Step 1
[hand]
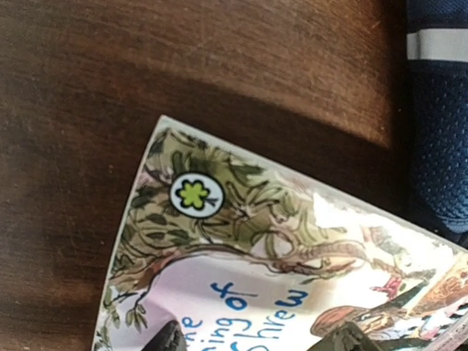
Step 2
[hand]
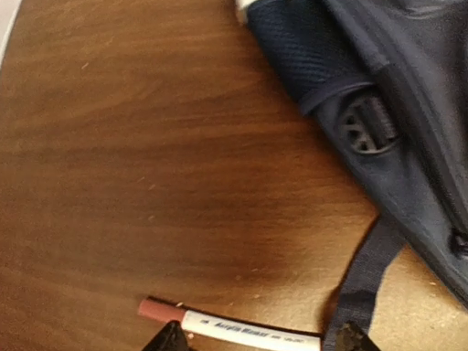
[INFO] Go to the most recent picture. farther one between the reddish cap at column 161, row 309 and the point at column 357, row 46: The reddish cap at column 161, row 309.
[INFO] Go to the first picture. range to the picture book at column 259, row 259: 3 inches.
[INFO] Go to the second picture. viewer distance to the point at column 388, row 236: 7 inches.
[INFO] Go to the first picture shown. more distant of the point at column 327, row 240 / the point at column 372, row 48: The point at column 372, row 48.
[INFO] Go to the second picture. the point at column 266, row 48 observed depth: 6 inches.
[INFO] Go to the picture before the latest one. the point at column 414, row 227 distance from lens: 3 inches.
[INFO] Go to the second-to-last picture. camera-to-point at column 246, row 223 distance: 3 inches.
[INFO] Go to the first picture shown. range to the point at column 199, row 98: 3 inches.
